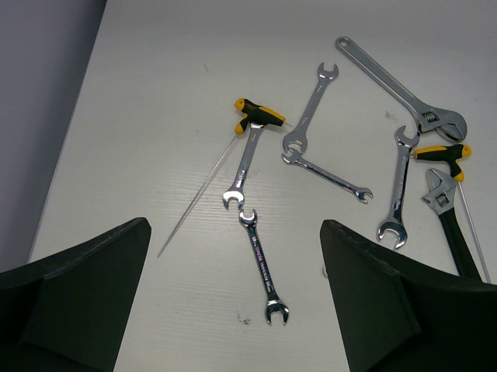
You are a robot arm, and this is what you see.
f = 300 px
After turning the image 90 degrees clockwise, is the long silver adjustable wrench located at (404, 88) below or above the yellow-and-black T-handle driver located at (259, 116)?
below
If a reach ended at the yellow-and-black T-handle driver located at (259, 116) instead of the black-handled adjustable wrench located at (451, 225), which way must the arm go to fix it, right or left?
right
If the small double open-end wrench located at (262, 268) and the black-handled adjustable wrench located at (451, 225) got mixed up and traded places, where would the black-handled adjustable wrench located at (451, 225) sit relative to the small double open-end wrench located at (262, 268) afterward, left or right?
left
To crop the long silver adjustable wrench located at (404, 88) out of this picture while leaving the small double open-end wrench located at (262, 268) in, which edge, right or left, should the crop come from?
right
